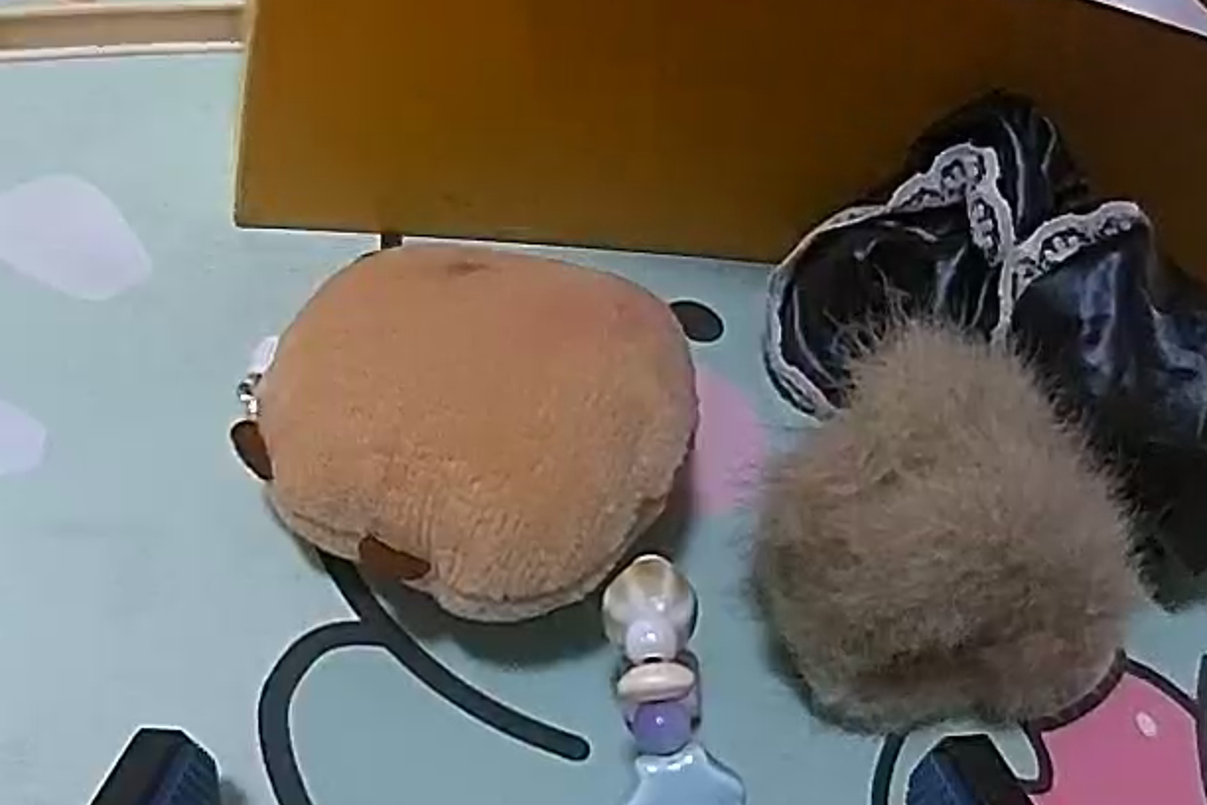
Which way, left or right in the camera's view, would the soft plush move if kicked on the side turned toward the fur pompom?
Left

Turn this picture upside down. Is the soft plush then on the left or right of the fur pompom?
Right

